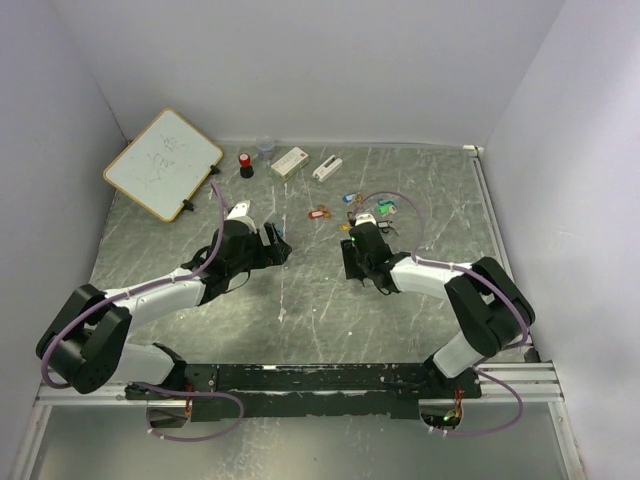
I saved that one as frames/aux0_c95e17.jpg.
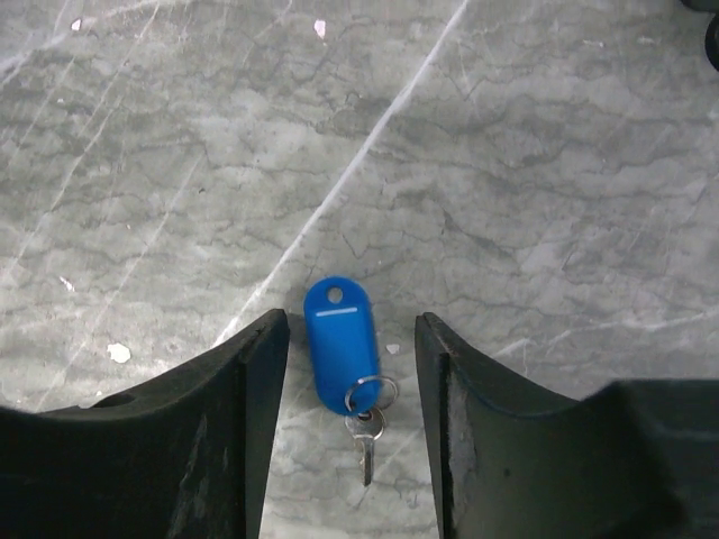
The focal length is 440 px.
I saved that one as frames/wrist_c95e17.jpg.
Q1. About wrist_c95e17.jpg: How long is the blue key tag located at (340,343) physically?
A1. 4.9 centimetres.

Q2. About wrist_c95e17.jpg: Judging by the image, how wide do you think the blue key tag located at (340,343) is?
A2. 2.3 centimetres.

